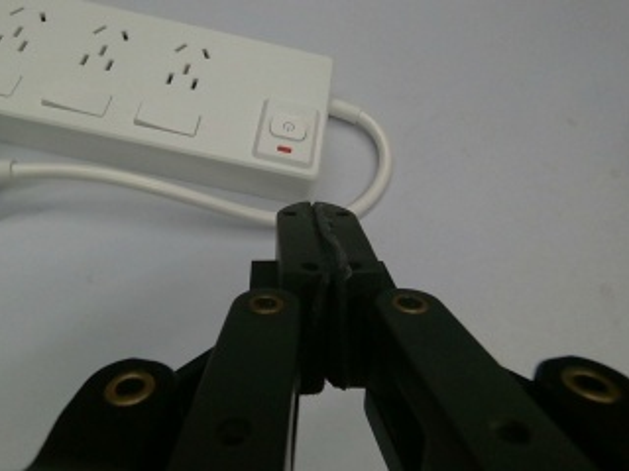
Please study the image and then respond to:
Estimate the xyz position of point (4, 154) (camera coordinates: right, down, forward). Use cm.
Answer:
(-15.6, -4.1, 20.2)

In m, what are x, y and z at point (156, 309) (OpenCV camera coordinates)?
(-0.070, 0.033, 0.185)

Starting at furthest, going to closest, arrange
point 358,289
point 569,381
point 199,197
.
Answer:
1. point 199,197
2. point 358,289
3. point 569,381

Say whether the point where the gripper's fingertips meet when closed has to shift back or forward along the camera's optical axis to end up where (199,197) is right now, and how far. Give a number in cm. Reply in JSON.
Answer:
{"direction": "forward", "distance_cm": 8.0}

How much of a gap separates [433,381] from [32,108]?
0.694 feet

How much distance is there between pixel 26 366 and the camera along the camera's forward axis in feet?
0.538

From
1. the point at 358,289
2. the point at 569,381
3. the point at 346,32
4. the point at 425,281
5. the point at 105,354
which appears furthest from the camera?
the point at 346,32

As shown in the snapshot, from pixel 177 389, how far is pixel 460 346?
4.3 centimetres

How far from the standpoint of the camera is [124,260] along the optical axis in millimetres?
191

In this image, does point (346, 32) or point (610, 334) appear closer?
point (610, 334)

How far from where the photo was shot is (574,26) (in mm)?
346

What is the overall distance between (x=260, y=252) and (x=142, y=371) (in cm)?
14.7

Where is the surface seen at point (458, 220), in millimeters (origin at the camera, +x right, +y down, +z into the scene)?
(78, -8, 238)

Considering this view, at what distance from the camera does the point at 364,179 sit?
0.785 ft

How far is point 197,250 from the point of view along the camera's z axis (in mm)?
201

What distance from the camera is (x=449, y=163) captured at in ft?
0.835

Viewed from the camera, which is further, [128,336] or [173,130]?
[173,130]

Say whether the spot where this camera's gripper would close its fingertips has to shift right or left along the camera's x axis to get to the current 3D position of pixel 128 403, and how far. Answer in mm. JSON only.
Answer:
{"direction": "left", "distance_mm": 26}

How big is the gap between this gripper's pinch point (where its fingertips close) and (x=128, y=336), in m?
0.109

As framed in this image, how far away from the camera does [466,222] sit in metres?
0.238

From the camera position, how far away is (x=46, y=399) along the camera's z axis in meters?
0.160

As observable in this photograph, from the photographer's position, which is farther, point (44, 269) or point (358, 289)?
point (44, 269)

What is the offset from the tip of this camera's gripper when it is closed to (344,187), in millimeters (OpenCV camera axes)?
(15, -34, 120)

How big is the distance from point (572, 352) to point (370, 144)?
0.490ft

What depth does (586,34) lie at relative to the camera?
0.345 m

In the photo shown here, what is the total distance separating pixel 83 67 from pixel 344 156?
144 mm

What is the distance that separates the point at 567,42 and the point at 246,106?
26.7cm
